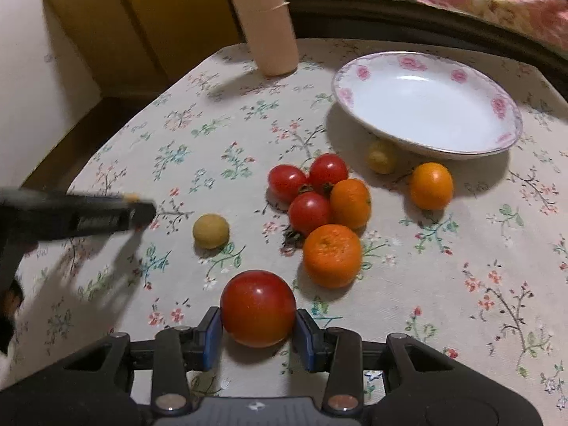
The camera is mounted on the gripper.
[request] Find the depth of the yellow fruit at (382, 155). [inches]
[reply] approx. 7.5 inches
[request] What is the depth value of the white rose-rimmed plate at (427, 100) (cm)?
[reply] approx. 23.0 centimetres
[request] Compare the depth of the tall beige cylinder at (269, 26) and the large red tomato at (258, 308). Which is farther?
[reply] the tall beige cylinder
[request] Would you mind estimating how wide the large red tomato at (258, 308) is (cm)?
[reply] approx. 3.5 centimetres
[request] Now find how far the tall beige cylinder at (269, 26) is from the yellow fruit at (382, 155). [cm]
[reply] approx. 21.7 centimetres
